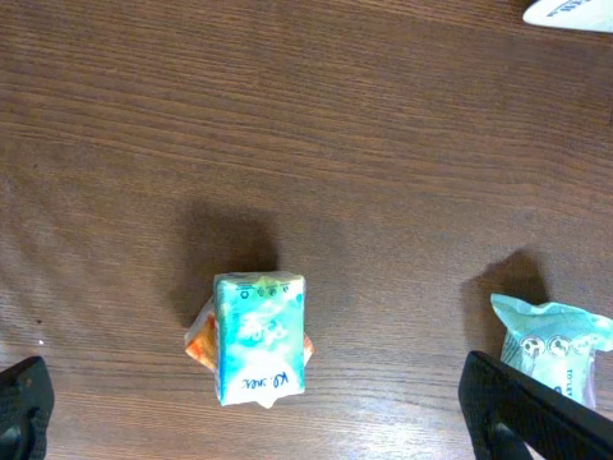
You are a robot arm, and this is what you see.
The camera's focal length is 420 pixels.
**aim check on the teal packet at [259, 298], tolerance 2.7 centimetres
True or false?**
false

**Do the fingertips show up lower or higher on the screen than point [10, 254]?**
In the image, the fingertips appear lower than point [10, 254].

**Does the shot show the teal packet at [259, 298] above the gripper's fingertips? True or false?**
True.

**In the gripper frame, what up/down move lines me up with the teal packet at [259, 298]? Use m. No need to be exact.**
You'd move 0.07 metres down.

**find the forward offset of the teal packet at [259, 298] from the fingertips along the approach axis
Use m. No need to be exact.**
I'd say 0.13 metres.

